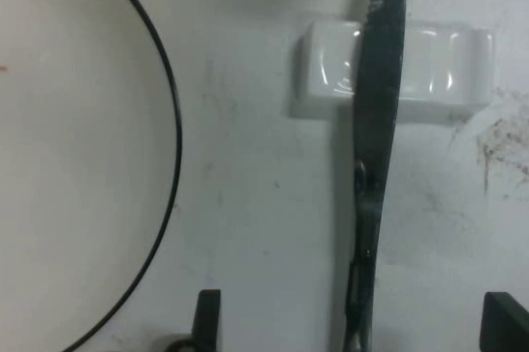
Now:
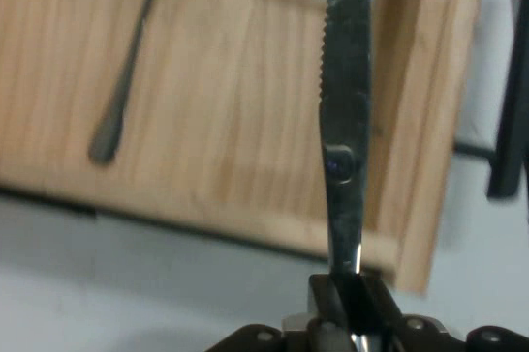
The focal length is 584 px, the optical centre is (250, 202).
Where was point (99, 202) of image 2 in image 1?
out of view
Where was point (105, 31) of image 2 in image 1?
out of view
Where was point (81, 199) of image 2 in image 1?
out of view
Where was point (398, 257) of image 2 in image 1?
out of view
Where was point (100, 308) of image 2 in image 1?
out of view
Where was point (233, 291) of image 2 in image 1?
out of view
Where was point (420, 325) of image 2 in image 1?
on the gripper
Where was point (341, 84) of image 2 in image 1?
moved
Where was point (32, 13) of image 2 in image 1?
out of view
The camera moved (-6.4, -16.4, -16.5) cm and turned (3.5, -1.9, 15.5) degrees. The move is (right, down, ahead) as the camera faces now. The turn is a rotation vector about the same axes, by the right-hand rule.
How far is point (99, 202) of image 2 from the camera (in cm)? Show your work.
In image 1: out of view, so can't triangulate
Depth by eye ≈ 31.9 cm
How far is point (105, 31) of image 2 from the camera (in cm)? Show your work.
In image 1: out of view, so can't triangulate
Depth by eye ≈ 43.7 cm
